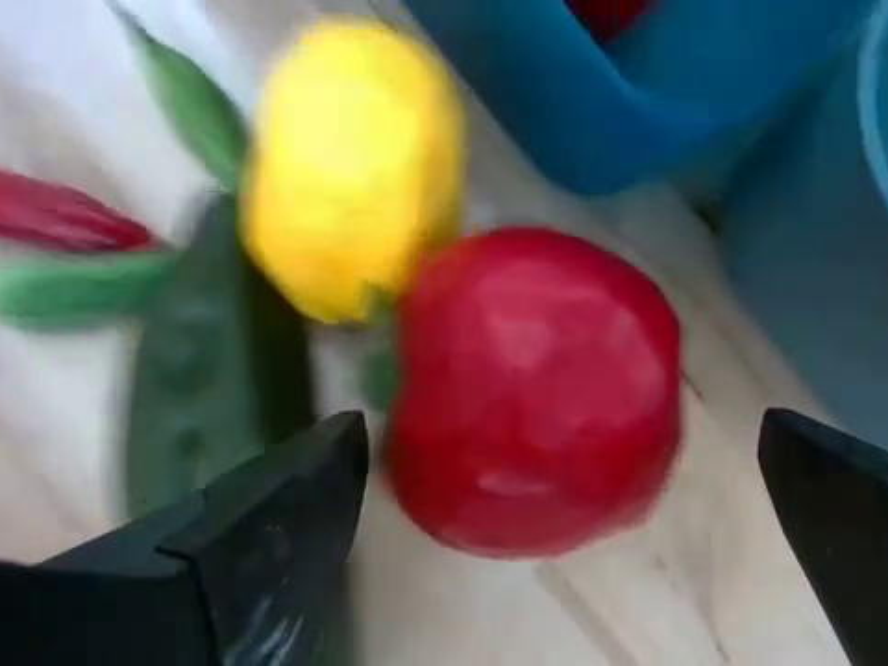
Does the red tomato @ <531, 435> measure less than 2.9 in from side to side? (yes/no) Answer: Yes.
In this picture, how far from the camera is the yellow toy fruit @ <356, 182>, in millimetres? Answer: About 118 mm.
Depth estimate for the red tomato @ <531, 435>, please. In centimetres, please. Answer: Roughly 10.0 cm from the viewpoint.
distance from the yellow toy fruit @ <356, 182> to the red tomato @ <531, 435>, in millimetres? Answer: Around 61 mm.
